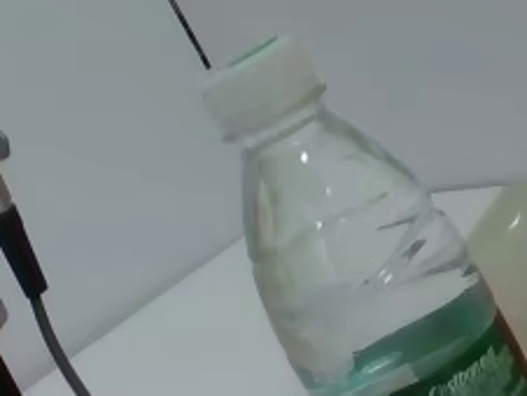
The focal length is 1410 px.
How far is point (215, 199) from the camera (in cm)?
97.9
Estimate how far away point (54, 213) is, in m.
0.934
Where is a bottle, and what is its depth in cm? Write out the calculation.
Position in the image: (409, 387)
Edges: (305, 389), (488, 289)
Span in the image = √((488 − 305)² + (389 − 289)²) = 209 px
Real span ≈ 5.8 cm
Distance from the camera = focal length × real span / span in the image = 1410 × 5.8 / 209 = 39.1 cm
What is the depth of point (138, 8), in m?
0.977
